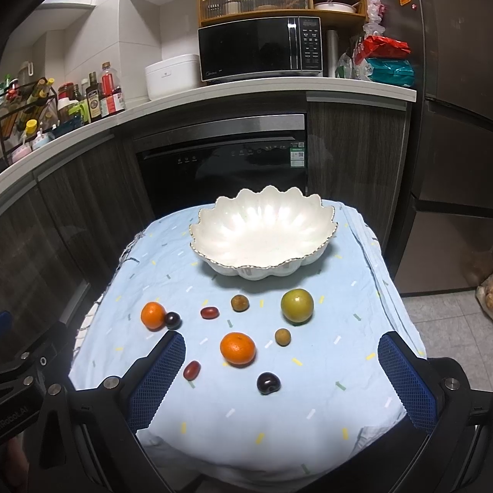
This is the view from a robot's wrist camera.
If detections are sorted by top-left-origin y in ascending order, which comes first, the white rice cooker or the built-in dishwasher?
the white rice cooker

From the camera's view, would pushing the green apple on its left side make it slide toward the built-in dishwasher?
no

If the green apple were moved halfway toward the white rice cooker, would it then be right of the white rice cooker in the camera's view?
yes

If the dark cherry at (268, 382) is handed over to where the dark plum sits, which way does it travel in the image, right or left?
left

